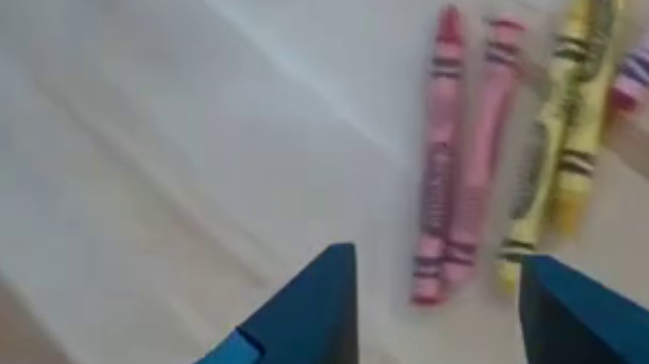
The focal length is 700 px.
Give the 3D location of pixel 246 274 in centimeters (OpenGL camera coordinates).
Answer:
(-2.6, -3.1, -24.4)

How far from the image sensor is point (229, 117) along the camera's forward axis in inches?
9.88

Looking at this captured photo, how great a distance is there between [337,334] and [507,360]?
0.466ft

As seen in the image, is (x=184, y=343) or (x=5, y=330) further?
(x=5, y=330)

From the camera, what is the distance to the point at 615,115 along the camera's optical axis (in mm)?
197

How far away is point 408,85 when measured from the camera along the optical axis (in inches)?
8.82

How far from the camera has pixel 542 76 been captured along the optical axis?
20.6 centimetres

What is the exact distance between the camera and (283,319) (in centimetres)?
8.0

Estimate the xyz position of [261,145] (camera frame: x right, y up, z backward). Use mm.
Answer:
(-21, 13, -245)

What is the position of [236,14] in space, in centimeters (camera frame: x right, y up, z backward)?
(-3.1, 6.0, -25.3)

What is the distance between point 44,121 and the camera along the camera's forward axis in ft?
0.937

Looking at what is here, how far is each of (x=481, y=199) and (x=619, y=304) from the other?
12.6 centimetres

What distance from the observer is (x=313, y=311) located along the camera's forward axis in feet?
0.271

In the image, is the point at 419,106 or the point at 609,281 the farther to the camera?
the point at 419,106

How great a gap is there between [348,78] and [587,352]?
0.543ft

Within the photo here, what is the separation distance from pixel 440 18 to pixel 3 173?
0.186 m

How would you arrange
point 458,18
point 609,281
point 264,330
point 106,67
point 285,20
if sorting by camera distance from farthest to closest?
point 106,67
point 285,20
point 458,18
point 609,281
point 264,330

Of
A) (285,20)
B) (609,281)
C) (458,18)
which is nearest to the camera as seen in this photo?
(609,281)

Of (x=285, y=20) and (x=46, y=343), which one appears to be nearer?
(x=285, y=20)

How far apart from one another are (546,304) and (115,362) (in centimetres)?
20.7

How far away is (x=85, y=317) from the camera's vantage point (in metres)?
0.270

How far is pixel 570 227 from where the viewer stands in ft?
0.648

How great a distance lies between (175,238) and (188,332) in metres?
0.033
